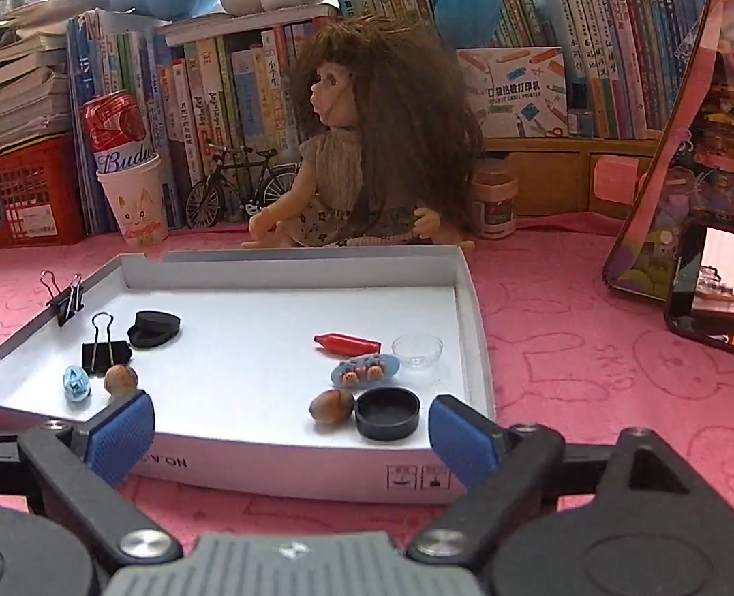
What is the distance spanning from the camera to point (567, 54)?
0.475 meters

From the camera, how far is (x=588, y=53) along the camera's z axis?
1.518 feet

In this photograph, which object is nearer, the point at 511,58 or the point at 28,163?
the point at 511,58

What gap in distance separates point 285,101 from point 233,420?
0.415 meters

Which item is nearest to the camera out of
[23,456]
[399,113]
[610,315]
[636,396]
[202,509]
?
[23,456]

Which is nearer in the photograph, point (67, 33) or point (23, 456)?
point (23, 456)

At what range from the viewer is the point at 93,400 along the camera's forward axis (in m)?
0.275

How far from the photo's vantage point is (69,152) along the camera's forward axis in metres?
0.563

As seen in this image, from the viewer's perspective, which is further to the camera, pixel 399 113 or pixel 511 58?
pixel 511 58

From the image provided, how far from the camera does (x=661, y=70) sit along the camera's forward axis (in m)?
0.473

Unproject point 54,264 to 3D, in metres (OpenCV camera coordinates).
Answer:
(-0.367, -0.037, 0.519)

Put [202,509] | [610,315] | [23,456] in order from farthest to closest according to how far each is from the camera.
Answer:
[610,315] > [202,509] > [23,456]

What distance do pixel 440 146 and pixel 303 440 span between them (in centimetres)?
27.6

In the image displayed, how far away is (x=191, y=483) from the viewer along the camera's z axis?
0.216 metres

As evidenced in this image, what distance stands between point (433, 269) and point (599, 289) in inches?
5.45

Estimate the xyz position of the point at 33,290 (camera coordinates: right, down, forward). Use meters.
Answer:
(-0.346, -0.005, 0.450)

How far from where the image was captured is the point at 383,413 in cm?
25.7

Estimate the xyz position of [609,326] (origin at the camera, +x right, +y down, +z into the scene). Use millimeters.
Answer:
(173, 21, 331)

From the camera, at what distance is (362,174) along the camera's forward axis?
45.7cm

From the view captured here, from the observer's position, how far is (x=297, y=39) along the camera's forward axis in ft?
1.705

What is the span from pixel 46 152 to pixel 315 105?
1.216 feet

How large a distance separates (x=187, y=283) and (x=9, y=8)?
0.625 meters

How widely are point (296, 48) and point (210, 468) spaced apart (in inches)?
18.94
